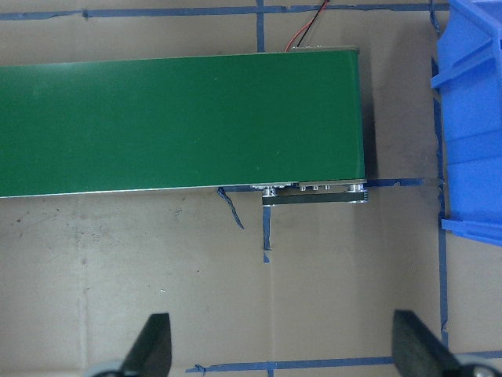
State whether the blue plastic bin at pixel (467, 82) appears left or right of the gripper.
The blue plastic bin at pixel (467, 82)? right.
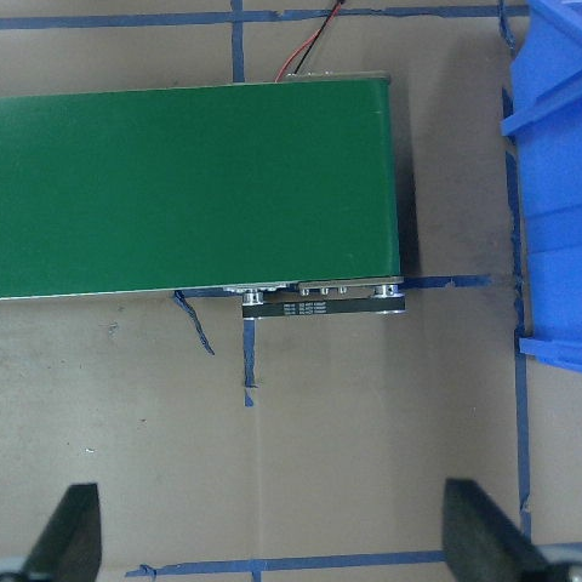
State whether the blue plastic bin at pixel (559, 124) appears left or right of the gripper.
The blue plastic bin at pixel (559, 124)? right.
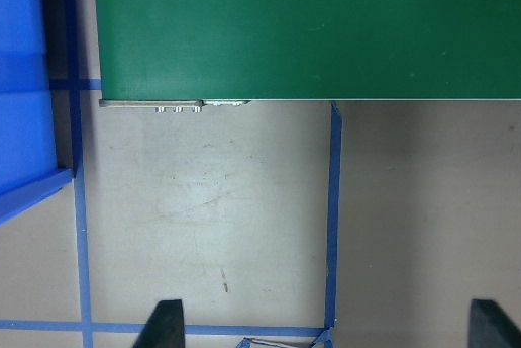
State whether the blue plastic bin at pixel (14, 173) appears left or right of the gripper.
The blue plastic bin at pixel (14, 173)? left.
